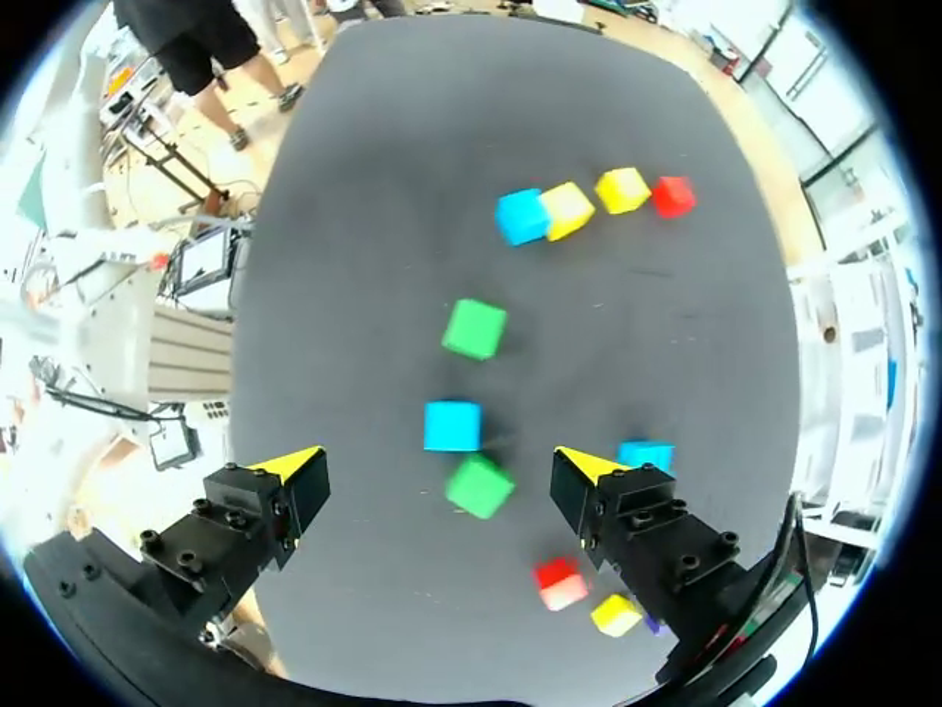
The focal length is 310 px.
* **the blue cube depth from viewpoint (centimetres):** 18
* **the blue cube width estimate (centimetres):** 3
